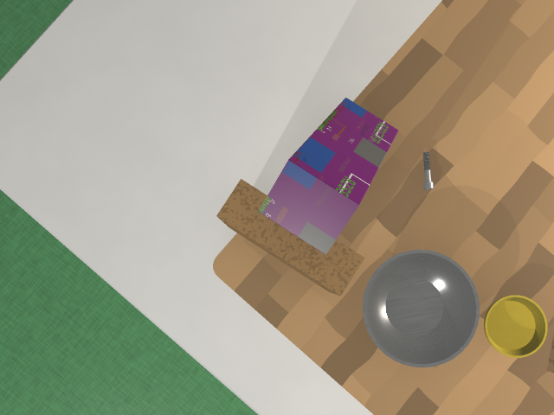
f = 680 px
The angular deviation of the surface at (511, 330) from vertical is 90 deg.
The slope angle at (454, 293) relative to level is 47 deg.
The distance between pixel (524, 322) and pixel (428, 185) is 15.4 centimeters.
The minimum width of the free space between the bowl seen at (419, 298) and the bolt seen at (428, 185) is 6.3 centimeters.
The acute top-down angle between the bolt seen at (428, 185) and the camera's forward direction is 1 deg.
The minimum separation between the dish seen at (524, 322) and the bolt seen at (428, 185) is 11.6 centimeters.
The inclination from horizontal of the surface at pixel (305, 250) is 0 deg.
